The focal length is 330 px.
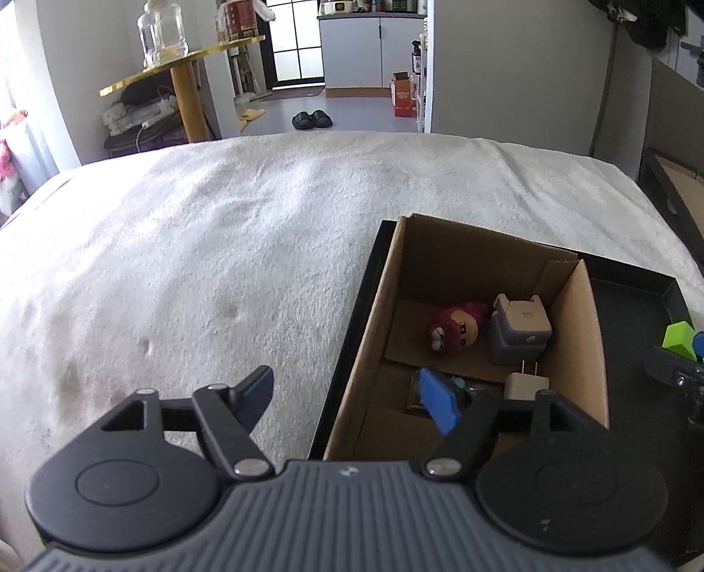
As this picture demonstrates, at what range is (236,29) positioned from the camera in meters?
0.745

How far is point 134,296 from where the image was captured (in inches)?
13.97

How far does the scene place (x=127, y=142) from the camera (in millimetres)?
1118

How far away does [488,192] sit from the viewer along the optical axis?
47.8 cm

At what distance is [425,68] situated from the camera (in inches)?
54.70

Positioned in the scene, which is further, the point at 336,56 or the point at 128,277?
the point at 336,56

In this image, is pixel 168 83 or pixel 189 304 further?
pixel 168 83

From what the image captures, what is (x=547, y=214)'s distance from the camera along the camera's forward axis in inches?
16.96

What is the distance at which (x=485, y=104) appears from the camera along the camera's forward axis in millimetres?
1295

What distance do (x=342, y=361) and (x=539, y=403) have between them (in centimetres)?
18.5

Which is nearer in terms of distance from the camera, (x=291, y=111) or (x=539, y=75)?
(x=539, y=75)

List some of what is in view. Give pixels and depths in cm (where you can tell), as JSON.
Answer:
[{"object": "black tray", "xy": [634, 317]}, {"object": "white plug charger", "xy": [526, 385], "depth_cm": 21.7}, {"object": "white bed cover", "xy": [220, 242], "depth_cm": 41.1}, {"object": "red round-headed toy", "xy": [456, 330], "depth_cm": 24.1}, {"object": "cardboard box", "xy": [374, 308], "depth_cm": 18.9}]

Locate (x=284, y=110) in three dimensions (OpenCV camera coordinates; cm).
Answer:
(-50.0, -146.3, 232.0)

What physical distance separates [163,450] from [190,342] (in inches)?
10.60

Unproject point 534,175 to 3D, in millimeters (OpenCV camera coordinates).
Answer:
(351, -217, 511)

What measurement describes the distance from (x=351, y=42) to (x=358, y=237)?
2.578 metres

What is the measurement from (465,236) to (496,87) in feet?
4.875

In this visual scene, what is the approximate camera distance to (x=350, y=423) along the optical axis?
161 millimetres
